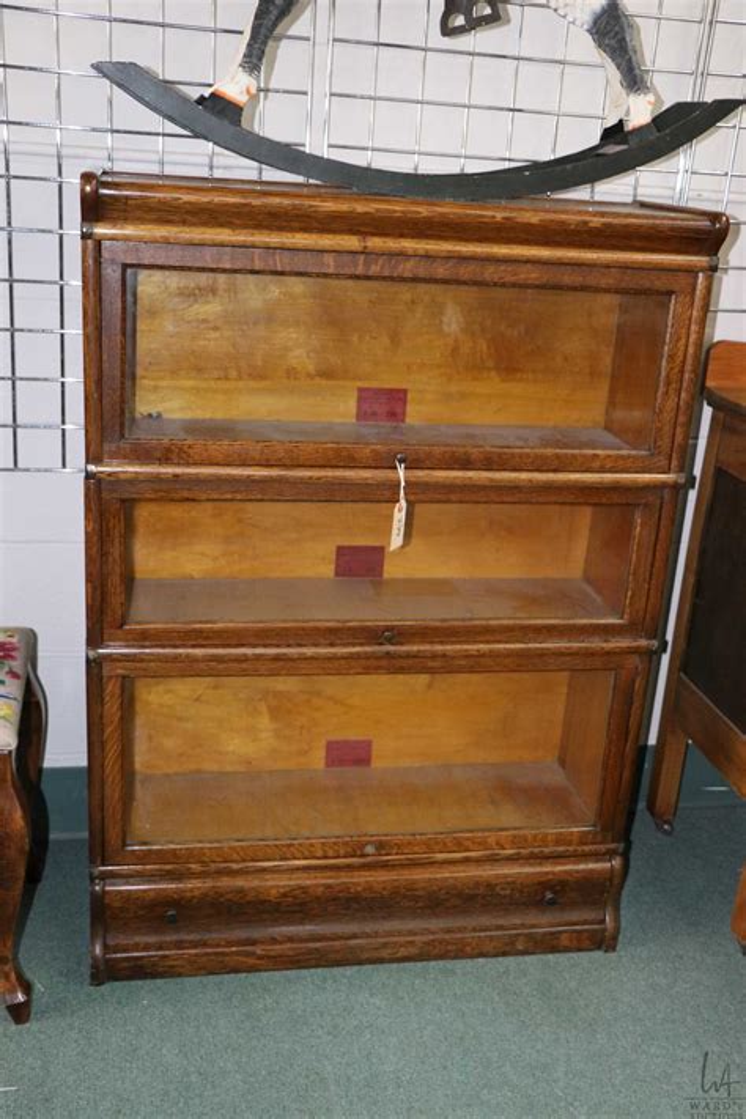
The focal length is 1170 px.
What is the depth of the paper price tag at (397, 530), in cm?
175.1
